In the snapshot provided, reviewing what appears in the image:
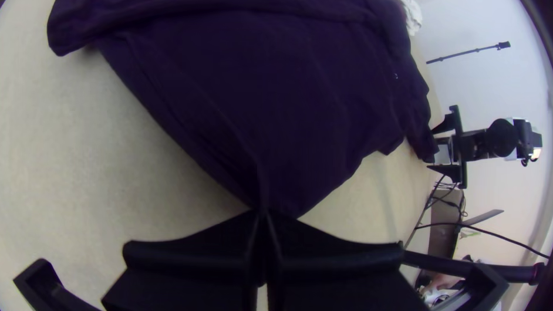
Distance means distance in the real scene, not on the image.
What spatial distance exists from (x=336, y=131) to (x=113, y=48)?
0.727 ft

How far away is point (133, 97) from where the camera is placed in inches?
4.58

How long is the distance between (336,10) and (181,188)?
0.964ft

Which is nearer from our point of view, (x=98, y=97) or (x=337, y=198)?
(x=98, y=97)

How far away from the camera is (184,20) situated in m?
0.135

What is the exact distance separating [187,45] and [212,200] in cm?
12.8

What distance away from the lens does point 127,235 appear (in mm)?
107

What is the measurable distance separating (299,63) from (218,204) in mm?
154

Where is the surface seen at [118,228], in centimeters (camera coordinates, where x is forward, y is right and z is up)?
(10.4, -11.0, -5.1)

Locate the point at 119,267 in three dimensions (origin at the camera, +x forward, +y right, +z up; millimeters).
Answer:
(99, -115, -84)

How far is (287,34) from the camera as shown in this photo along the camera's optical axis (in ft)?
0.612

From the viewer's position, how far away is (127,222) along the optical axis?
108 mm

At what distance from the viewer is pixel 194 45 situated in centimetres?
14.0

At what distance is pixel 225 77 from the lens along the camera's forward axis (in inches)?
5.98

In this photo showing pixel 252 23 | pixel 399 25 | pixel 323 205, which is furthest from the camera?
pixel 399 25

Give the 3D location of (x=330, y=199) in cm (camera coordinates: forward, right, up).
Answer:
(20.8, 5.9, -4.6)

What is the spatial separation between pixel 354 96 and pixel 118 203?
26.3 centimetres

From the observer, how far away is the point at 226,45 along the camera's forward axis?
154 mm

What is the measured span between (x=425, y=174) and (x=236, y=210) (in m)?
0.472

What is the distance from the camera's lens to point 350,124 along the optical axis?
219 millimetres

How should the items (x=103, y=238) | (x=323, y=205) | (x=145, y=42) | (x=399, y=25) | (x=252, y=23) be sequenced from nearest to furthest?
(x=103, y=238) → (x=145, y=42) → (x=252, y=23) → (x=323, y=205) → (x=399, y=25)

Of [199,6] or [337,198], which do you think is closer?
[199,6]

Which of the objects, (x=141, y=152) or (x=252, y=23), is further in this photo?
(x=252, y=23)
